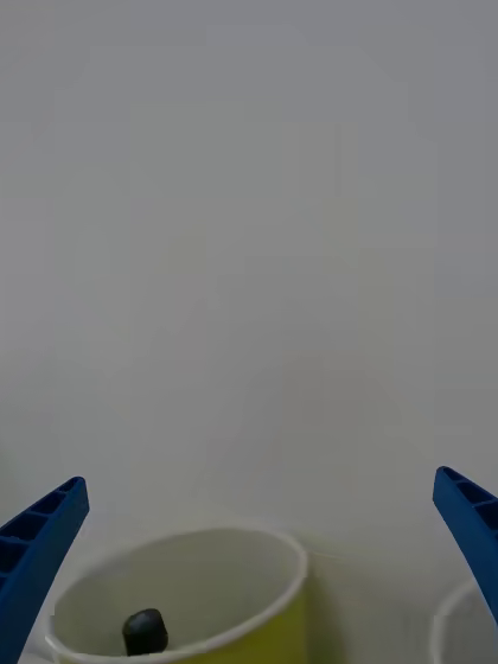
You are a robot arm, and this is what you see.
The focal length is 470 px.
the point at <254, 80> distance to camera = 40.2 cm
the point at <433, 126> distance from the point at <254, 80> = 16.1 cm
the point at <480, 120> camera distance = 31.1 cm
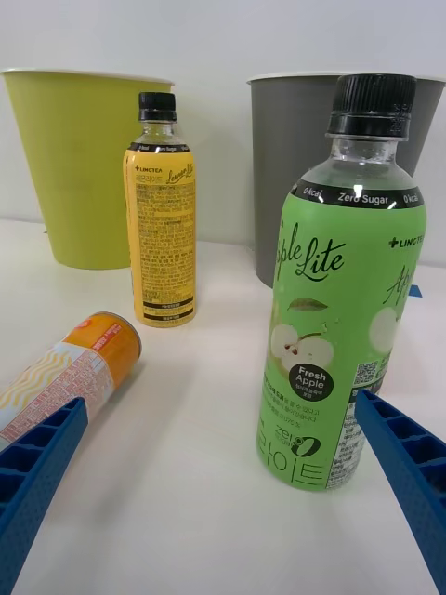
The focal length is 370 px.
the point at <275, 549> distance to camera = 18.0 cm
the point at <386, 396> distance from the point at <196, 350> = 16.3 cm
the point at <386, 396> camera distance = 28.6 cm
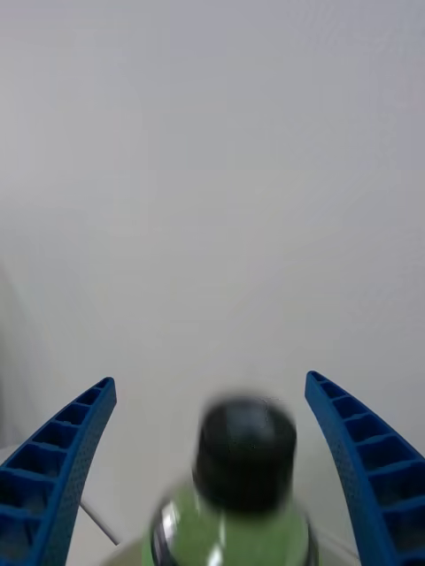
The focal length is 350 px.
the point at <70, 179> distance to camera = 28.1 cm
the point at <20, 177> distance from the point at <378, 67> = 33.0 cm
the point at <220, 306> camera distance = 21.0 cm
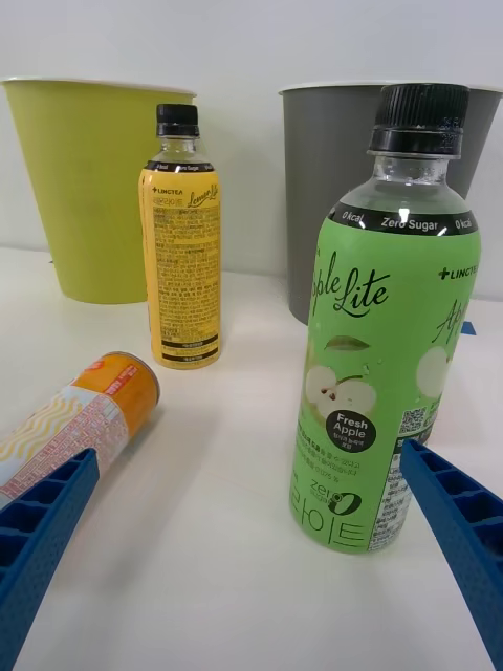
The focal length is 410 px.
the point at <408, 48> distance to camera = 44.5 cm
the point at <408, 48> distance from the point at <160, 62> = 29.2 cm
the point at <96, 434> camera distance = 22.3 cm
